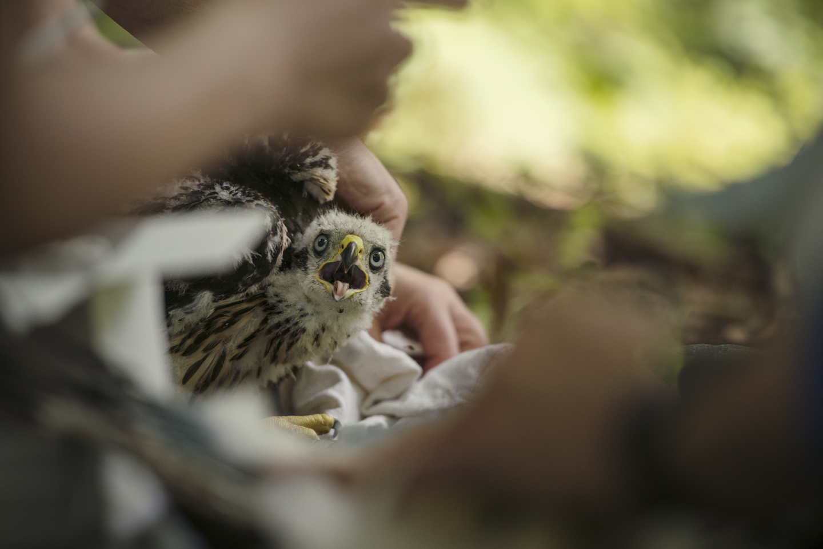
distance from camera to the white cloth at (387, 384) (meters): 0.571
